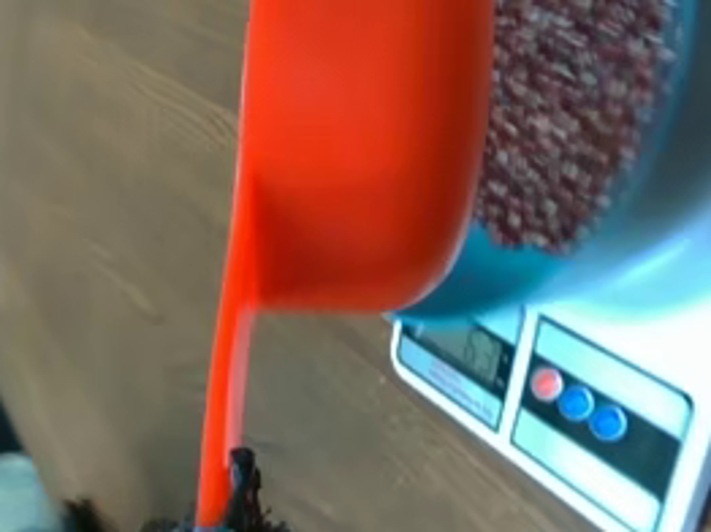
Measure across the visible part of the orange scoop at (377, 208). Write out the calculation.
True size: about 2.8 cm
Edges: (237, 193), (467, 218)
Apparent size = sqrt((467 - 237)^2 + (218 - 193)^2) = 231 px
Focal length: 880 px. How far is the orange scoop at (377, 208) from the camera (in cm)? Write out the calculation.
Distance = focal length * true size / apparent size = 880 * 2.8 / 231 = 10.7 cm
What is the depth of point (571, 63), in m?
0.284
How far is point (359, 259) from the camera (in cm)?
10.4
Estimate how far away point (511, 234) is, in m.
0.310
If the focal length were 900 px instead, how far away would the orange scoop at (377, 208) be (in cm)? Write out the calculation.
Distance = focal length * true size / apparent size = 900 * 2.8 / 231 = 10.9 cm
